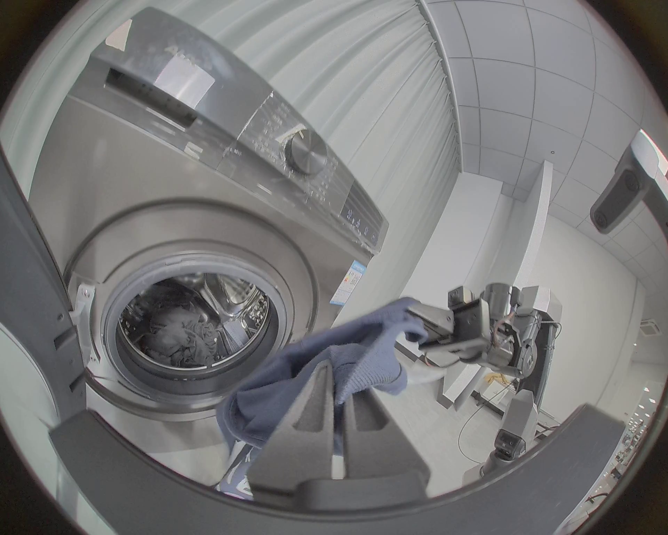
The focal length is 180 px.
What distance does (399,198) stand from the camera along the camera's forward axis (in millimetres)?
1412

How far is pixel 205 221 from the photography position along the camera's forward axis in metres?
0.179

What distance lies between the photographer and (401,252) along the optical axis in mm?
1889

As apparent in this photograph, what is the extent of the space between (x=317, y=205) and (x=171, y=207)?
188 mm

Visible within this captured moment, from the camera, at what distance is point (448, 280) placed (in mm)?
2217

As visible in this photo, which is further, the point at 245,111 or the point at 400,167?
the point at 400,167

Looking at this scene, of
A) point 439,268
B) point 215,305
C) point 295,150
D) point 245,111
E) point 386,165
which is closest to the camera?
point 245,111

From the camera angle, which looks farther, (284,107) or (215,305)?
(215,305)

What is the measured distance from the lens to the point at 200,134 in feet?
0.413

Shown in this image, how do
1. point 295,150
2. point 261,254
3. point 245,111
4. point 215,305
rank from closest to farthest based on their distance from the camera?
1. point 245,111
2. point 295,150
3. point 261,254
4. point 215,305

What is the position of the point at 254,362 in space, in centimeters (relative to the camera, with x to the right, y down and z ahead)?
(-17.7, 21.6, 35.6)

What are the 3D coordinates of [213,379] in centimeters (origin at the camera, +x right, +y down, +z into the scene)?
(-26.9, 25.2, 31.5)

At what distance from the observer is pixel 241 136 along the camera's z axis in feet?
0.489

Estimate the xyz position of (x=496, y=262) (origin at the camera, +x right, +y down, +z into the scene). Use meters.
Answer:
(2.270, -0.065, 1.972)

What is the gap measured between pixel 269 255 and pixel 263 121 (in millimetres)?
179

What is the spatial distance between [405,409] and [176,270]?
1.518 m

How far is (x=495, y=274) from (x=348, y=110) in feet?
8.645

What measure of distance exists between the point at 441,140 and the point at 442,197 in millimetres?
810

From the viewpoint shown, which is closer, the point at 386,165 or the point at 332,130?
the point at 332,130

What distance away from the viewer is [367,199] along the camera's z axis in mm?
339

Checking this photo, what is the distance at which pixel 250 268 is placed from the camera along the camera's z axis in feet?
0.794

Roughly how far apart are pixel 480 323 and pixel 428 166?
1.935 metres

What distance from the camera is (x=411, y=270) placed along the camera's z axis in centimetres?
240.1
